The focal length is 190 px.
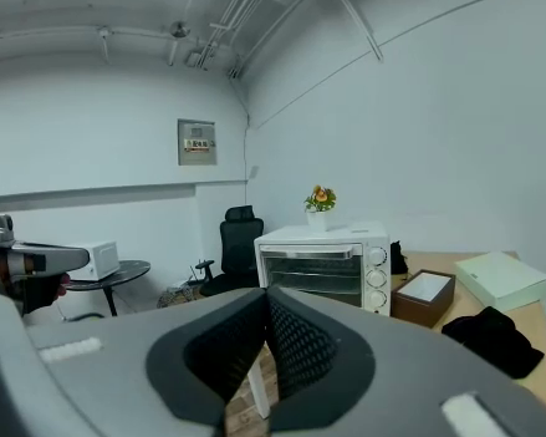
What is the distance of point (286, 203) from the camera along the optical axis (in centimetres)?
192.6

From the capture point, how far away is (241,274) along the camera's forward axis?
1.92 m

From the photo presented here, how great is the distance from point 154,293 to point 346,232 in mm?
2081

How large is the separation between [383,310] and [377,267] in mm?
131

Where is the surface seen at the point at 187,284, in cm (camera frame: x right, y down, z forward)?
(-87.4, 69.1, 180.7)

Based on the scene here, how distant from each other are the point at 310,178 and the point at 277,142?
59.7cm

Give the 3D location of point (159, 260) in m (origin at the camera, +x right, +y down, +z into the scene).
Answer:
(-1.195, 0.471, 1.818)

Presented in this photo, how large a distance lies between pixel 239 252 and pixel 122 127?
1783 mm

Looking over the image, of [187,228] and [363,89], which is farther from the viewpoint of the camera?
[187,228]

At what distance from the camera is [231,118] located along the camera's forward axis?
2.15 metres

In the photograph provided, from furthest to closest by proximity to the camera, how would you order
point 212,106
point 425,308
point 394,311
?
point 212,106 → point 394,311 → point 425,308

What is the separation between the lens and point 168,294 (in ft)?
5.63

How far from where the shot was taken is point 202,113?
1.94m

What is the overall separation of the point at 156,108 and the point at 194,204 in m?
1.16

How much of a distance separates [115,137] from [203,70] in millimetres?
1378

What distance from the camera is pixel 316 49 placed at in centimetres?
124.3

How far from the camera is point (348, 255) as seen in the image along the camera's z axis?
0.47 m

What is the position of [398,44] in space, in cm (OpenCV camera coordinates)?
(81.6, -108.0, 76.4)

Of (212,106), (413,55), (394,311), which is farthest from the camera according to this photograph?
(212,106)

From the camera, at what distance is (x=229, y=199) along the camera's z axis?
2.20 meters

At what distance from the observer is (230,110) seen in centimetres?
213.9

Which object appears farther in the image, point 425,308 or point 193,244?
point 193,244

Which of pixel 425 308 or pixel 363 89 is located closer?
pixel 425 308
